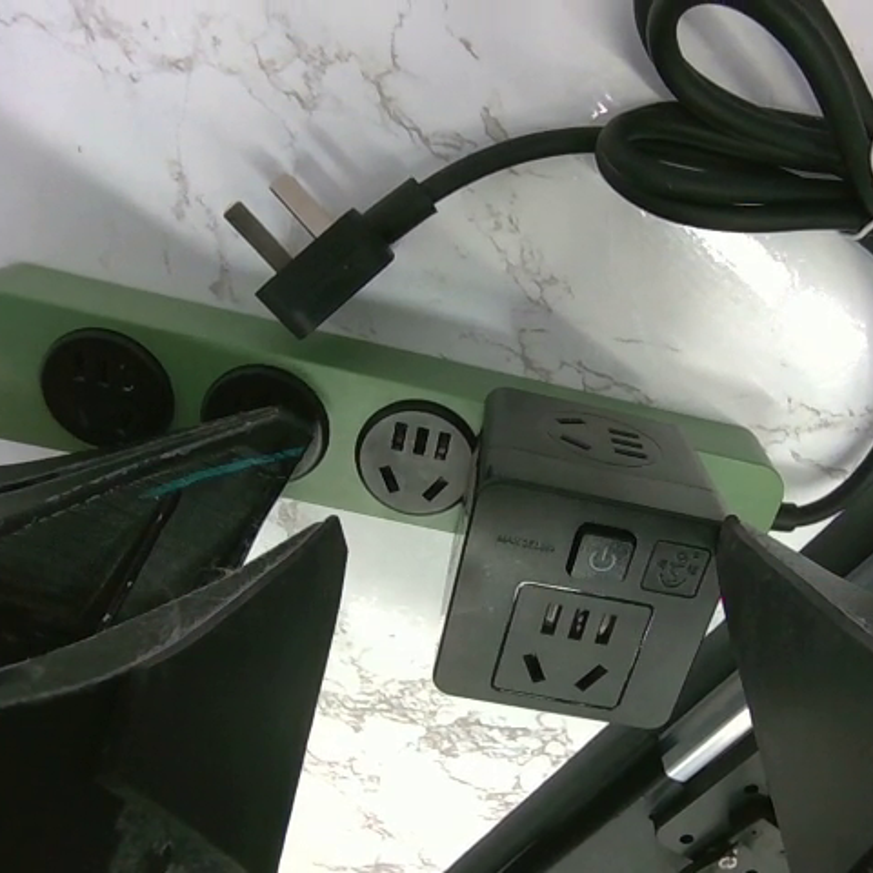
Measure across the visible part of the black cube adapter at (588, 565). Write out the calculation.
Actual size: about 7.7 cm
Edges: (560, 712), (618, 412)
Size in pixels = sqrt((618 - 560)^2 + (712 - 412)^2) = 306 px
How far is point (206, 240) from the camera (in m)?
0.211
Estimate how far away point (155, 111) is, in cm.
19.6
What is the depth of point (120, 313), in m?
0.197
